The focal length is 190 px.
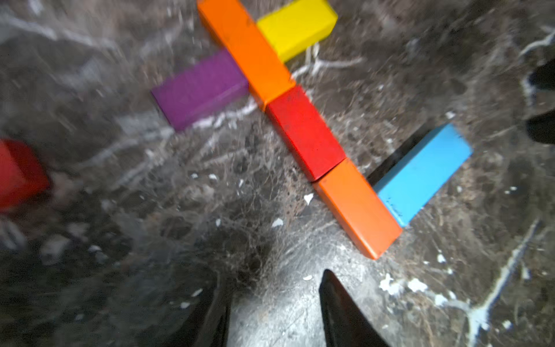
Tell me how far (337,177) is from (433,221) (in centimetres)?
9.2

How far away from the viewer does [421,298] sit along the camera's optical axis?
14.2 centimetres

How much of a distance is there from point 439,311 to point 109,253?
0.229 metres

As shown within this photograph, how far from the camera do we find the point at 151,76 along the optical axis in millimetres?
144

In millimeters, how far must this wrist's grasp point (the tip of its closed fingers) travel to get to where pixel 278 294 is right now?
45

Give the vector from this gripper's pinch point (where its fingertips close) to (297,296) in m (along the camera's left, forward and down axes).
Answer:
(-0.016, 0.036, 0.030)

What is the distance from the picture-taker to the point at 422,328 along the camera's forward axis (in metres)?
0.138

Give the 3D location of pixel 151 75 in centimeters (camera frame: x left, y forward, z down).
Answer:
(8.9, 14.4, -6.4)

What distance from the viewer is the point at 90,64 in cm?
13.9

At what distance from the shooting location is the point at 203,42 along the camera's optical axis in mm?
154

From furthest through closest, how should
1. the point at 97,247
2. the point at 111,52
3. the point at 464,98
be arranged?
the point at 464,98 → the point at 111,52 → the point at 97,247

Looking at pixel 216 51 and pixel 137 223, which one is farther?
pixel 216 51

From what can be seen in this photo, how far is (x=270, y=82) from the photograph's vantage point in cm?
13.9

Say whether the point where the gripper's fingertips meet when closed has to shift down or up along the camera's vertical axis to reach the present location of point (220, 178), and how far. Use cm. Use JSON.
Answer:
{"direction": "up", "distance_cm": 4.4}

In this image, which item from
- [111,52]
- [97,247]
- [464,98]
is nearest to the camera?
[97,247]

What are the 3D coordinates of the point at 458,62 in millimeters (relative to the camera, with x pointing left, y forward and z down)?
(-176, 184, -93)

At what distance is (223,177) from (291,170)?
50 millimetres

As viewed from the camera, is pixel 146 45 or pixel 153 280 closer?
pixel 153 280

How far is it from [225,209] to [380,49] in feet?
0.611

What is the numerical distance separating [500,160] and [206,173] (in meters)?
0.251

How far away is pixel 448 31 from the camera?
0.620 ft

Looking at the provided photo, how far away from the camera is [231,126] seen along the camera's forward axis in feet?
0.476

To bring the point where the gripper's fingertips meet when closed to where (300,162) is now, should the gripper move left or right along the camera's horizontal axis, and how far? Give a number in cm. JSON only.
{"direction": "right", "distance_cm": 2.0}

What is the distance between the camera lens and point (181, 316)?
12.0cm

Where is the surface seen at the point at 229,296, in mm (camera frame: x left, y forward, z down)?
(20, 93, 57)

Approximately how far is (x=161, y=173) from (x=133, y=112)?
0.150 feet
